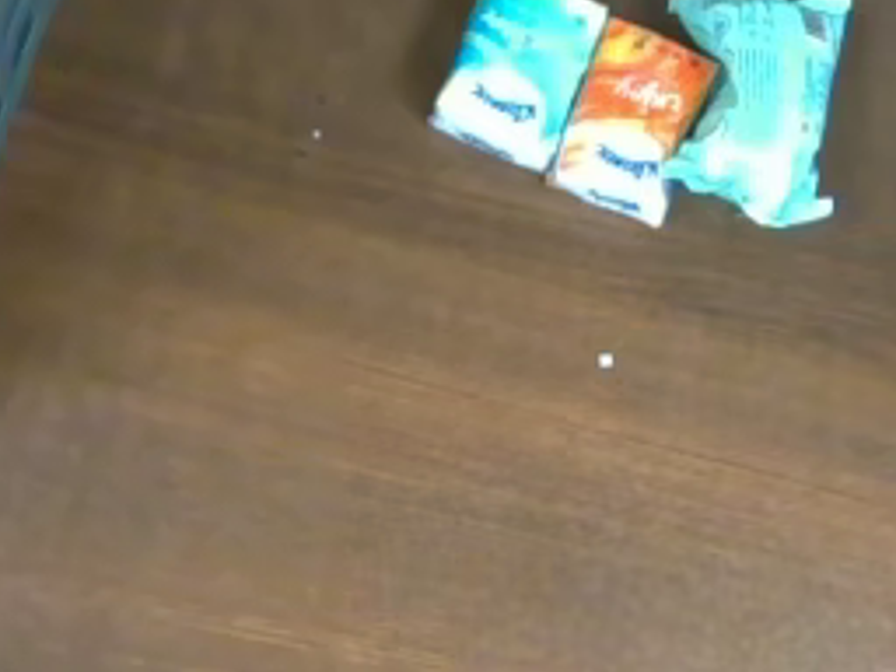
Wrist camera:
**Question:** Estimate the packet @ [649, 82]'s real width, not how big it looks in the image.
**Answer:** 1.7 in.

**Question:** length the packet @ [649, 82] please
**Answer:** 2.9 in.

